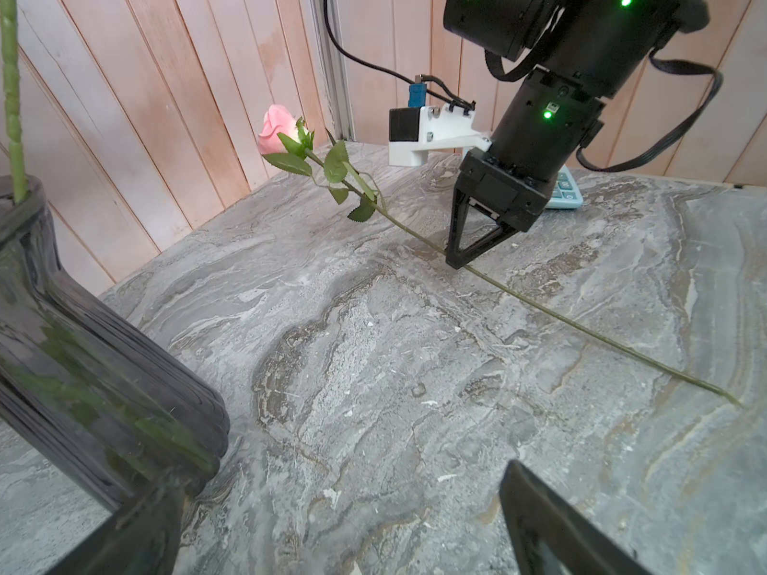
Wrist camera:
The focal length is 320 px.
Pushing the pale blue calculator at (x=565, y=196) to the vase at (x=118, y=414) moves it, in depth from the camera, closer
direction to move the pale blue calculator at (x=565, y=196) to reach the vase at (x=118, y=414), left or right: left
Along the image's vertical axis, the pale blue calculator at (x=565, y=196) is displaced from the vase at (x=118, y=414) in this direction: up.
